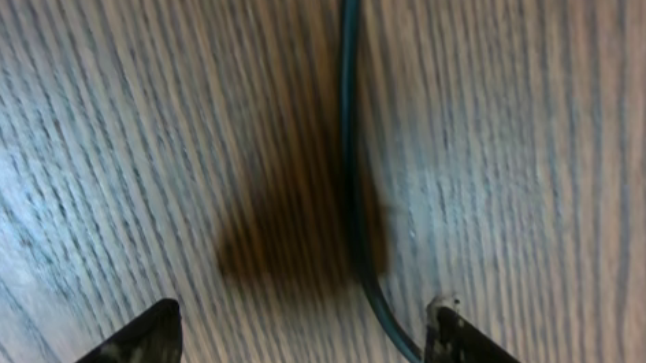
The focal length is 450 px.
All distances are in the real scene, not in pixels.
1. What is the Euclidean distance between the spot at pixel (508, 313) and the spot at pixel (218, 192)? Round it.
8 cm
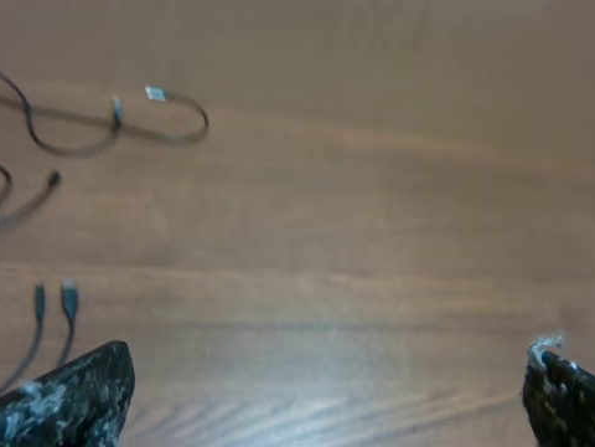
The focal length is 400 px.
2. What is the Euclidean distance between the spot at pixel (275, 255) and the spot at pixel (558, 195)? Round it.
62 cm
